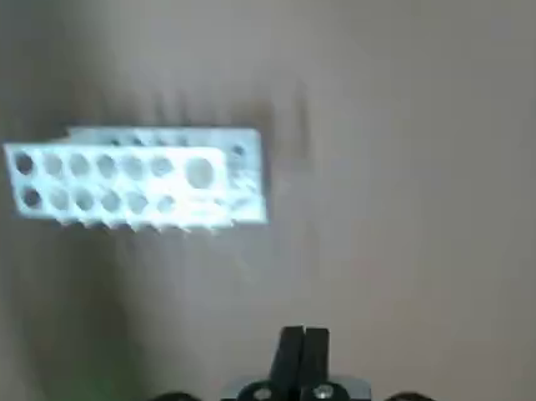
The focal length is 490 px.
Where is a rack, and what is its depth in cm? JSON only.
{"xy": [139, 184], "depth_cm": 43.3}
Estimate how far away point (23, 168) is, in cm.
45.9
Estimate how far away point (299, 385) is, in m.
0.12
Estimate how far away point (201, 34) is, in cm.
48.2
